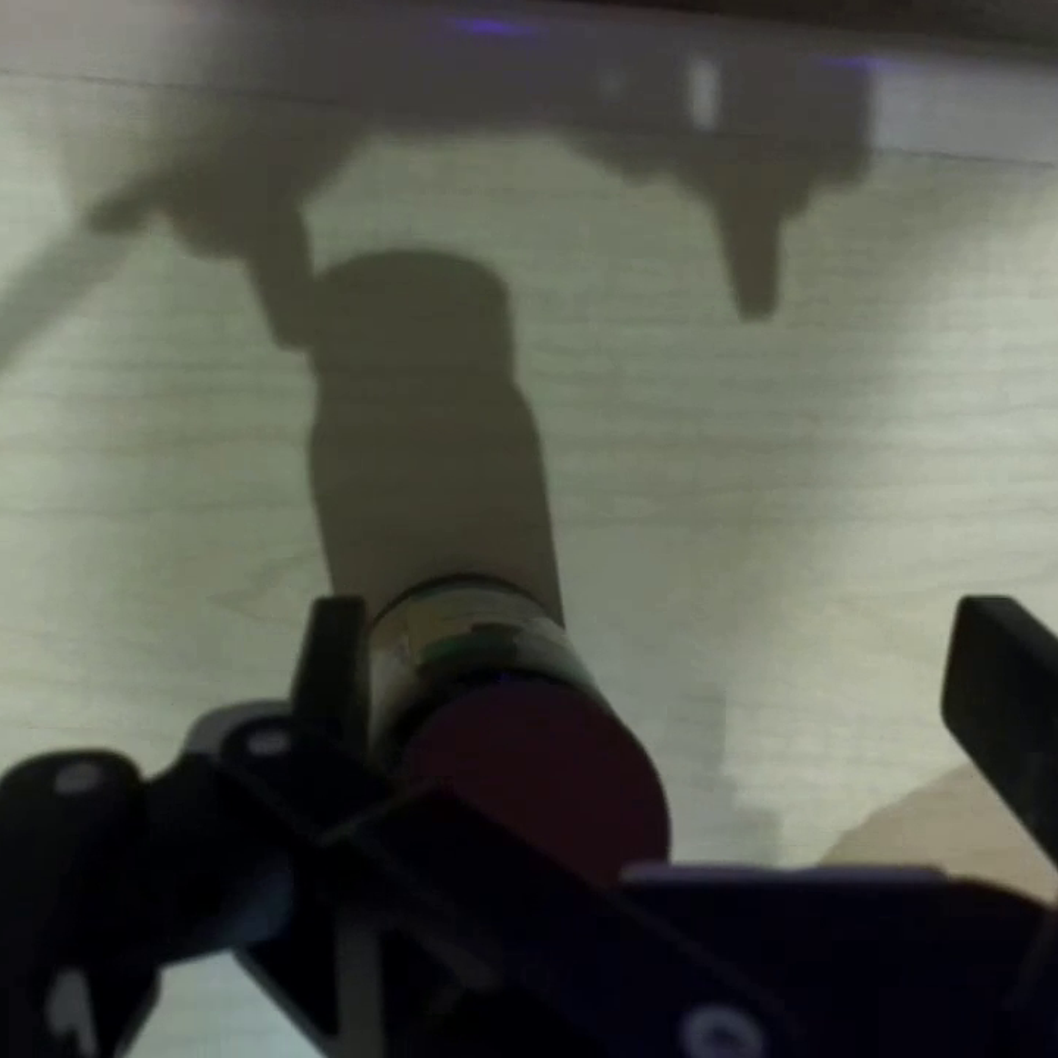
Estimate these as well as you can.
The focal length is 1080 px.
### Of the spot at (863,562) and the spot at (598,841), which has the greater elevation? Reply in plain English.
The spot at (598,841) is higher.

